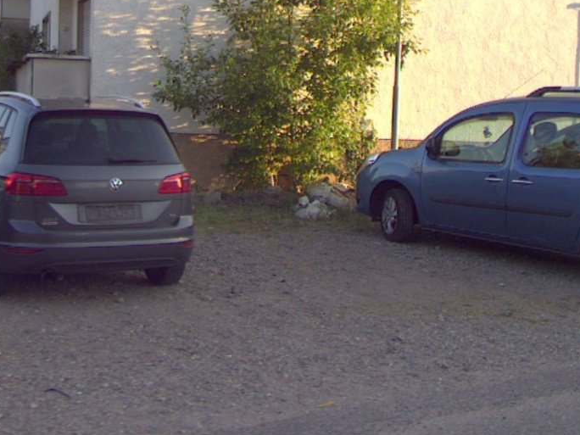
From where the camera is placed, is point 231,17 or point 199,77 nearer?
point 231,17

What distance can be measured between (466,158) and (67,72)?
6.68m

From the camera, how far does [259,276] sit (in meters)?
7.59

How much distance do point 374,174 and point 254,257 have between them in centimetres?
263

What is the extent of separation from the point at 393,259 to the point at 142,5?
21.4 feet

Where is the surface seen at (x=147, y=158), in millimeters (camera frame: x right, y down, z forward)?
(-1123, -440, 6460)

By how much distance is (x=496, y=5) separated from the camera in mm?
15625

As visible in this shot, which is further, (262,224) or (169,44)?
(169,44)

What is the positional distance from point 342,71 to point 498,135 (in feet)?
8.26

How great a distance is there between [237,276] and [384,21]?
588 centimetres

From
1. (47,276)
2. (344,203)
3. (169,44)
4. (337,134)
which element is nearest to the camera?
(47,276)

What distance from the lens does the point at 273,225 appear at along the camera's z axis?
10592 mm

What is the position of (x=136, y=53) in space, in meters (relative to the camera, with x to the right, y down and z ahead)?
(-2.47, -2.54, 13.20)

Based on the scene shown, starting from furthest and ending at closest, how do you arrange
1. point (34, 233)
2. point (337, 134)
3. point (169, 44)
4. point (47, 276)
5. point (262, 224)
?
1. point (337, 134)
2. point (169, 44)
3. point (262, 224)
4. point (47, 276)
5. point (34, 233)

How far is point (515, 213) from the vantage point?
917 cm

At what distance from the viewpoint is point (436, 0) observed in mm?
15194

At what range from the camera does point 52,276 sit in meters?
6.94

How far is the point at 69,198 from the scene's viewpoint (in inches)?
245

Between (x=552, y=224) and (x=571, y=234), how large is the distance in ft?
0.68

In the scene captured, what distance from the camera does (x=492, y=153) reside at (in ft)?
30.7

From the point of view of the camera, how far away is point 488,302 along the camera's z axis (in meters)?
7.29

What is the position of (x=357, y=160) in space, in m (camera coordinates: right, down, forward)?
(0.99, -0.84, 12.91)

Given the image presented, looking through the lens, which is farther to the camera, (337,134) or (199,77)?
(337,134)
